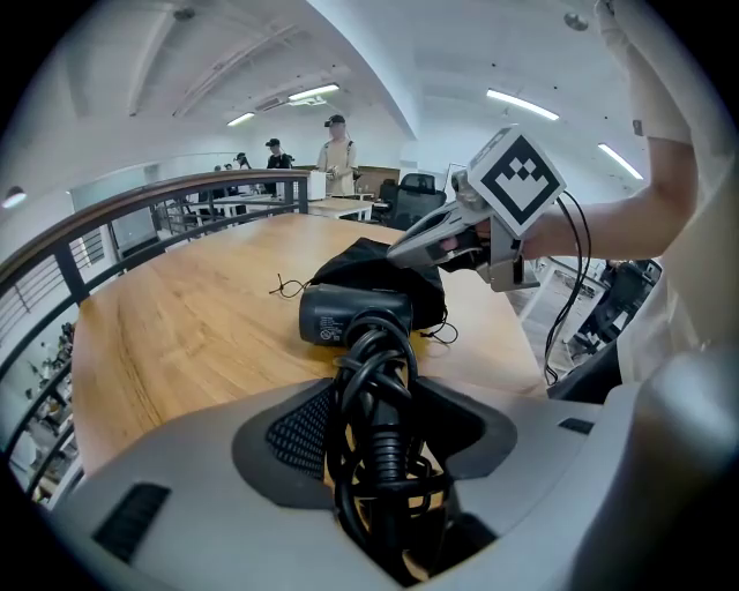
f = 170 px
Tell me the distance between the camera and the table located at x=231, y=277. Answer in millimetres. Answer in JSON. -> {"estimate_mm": 296}
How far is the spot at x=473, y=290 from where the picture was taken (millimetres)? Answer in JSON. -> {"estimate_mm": 369}
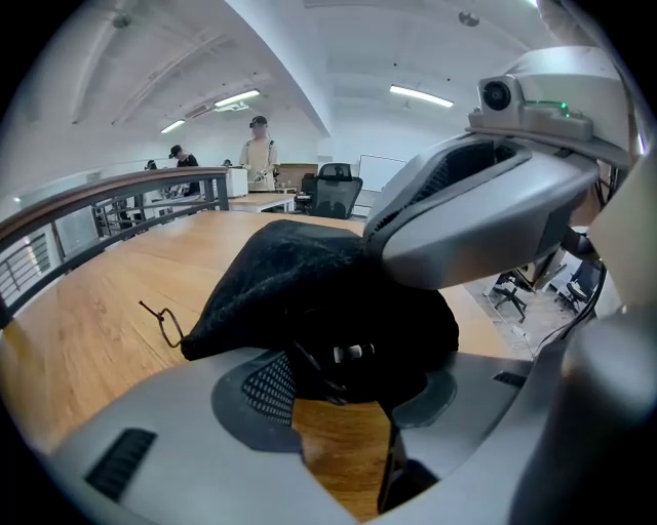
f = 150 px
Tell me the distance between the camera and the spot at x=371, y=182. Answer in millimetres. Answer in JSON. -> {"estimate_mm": 3738}
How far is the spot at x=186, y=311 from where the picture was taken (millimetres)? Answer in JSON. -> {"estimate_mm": 143}
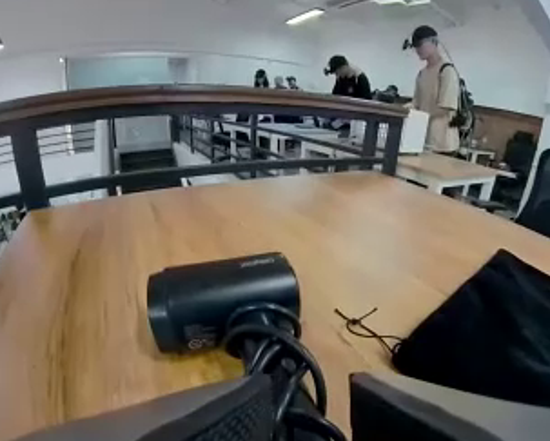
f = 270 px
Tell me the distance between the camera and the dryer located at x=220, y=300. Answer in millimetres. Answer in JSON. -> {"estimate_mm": 191}
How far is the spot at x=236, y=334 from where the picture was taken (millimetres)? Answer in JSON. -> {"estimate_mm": 171}
